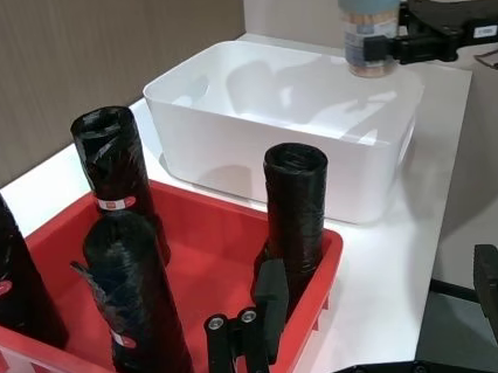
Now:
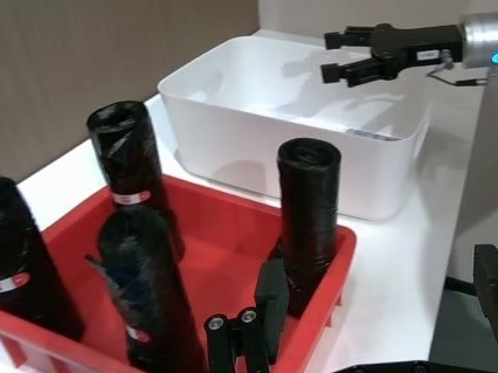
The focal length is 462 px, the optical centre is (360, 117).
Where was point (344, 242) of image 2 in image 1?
[330, 246]
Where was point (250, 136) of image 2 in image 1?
[236, 140]
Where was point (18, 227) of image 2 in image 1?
[1, 234]
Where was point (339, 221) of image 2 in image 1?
[326, 225]
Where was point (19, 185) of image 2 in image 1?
[1, 191]
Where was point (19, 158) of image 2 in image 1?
out of view
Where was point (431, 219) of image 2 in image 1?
[417, 222]
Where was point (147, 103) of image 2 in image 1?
[132, 108]
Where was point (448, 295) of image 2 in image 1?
[433, 297]
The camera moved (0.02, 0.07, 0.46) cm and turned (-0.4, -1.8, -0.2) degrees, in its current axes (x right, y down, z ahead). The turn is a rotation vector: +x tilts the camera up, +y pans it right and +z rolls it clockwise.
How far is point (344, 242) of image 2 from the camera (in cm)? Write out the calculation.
In image 1: (330, 246)
Lens distortion: small
Without the rotation = (330, 246) rotated by (0.4, 1.8, 0.2) degrees = (344, 242)
Shift in x = 344 - 344 = 0 px, too small to triangulate
Estimated depth ≈ 38.0 cm
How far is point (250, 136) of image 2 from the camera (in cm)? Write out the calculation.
In image 1: (236, 140)
Lens distortion: small
Without the rotation = (236, 140) rotated by (0.4, 1.8, 0.2) degrees = (251, 136)
Shift in x = 251 - 250 = 1 px, too small to triangulate
Estimated depth ≈ 48.8 cm
